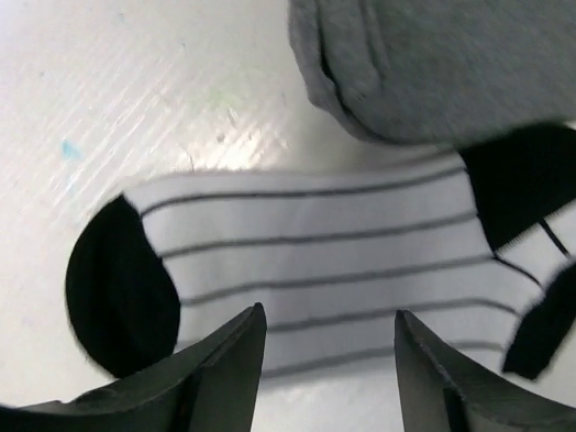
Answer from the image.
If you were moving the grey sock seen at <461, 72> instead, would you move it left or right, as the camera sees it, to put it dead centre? left
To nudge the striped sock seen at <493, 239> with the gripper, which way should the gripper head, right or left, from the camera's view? right
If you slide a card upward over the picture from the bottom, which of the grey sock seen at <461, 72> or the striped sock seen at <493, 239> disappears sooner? the striped sock
